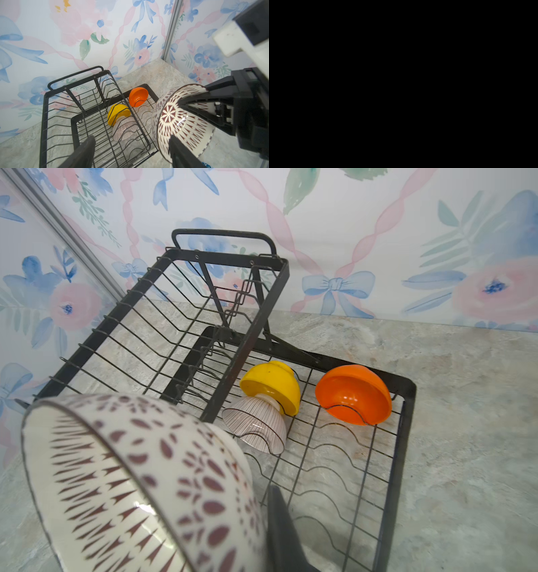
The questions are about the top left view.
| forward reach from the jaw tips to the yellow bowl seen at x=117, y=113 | 9 inches |
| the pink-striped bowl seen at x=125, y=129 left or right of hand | Left |
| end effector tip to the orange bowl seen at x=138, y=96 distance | 16 inches |
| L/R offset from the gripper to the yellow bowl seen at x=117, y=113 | Left: 2 inches |
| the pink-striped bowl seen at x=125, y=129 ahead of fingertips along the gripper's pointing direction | 9 inches |
